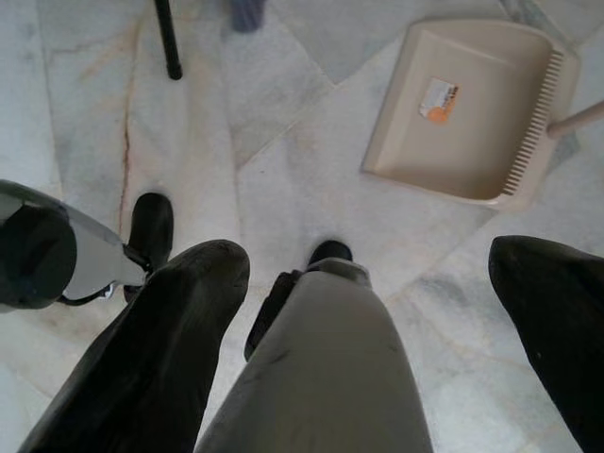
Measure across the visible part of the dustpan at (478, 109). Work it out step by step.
Real size ≈ 25.4 cm
Edges: (390, 80), (560, 136)
Size in pixels = √((560 - 390)² + (136 - 80)²) = 179 px
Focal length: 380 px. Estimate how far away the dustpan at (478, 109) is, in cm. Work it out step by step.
Distance = focal length × real size / size in pixels = 380 × 25.4 / 179 = 53.9 cm
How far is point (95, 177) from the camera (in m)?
0.654
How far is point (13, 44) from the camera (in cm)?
65.7
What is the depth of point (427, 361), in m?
0.628
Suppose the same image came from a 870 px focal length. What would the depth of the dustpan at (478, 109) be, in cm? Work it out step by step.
Distance = focal length × real size / size in pixels = 870 × 25.4 / 179 = 123.5 cm
